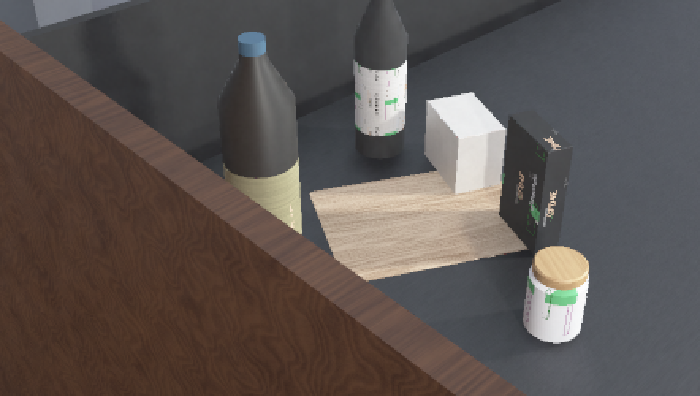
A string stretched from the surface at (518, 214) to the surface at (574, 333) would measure 0.20 metres.
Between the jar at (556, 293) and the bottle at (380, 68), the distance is 0.44 metres.
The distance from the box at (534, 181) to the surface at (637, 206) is 0.22 metres.
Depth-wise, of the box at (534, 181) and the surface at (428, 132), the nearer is the box at (534, 181).
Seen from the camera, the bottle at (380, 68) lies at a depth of 1.26 metres.
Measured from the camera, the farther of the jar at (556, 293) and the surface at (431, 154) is the surface at (431, 154).
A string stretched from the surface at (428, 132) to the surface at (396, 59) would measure 0.13 metres.
